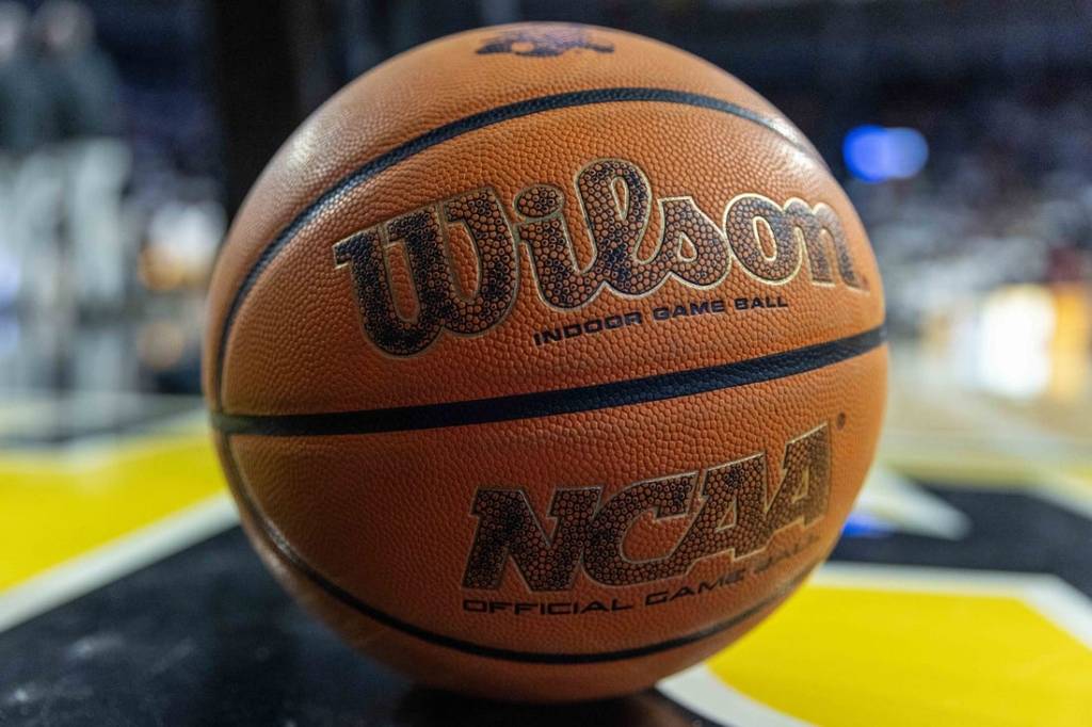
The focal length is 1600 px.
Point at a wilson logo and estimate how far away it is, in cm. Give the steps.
Position in the image: (557, 260)
Edge pixels: (338, 264), (840, 225)
Apparent span = √((840 - 338)² + (264 - 225)²) = 504 px
Actual span ≈ 17.4 cm
Distance = focal length · actual span / apparent span = 1600 · 17.4 / 504 = 55.2 cm
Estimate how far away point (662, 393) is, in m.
0.551
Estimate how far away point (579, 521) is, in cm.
55.0
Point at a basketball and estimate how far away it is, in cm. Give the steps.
Position in the image: (547, 362)
Edge pixels: (241, 510), (853, 210)
Apparent span = √((853 - 241)² + (510 - 210)²) = 682 px
Actual span ≈ 24.2 cm
Distance = focal length · actual span / apparent span = 1600 · 24.2 / 682 = 56.8 cm
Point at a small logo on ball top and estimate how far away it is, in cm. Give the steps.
Position in the image: (543, 43)
Edge pixels: (478, 49), (612, 45)
Apparent span = √((612 - 478)² + (49 - 45)²) = 134 px
Actual span ≈ 5.2 cm
Distance = focal length · actual span / apparent span = 1600 · 5.2 / 134 = 62.1 cm
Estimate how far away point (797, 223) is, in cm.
58.1
